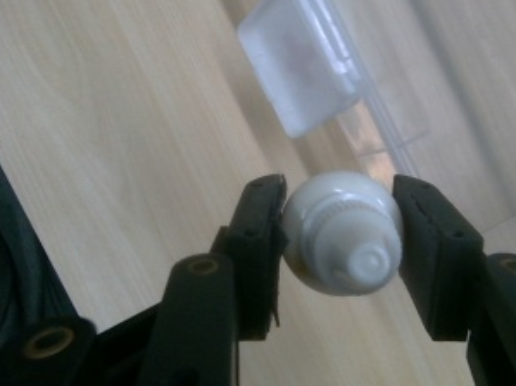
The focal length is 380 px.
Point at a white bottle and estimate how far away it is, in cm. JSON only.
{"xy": [340, 217], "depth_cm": 8.1}
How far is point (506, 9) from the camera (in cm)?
27.2
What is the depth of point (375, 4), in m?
0.263
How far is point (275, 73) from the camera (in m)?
0.202
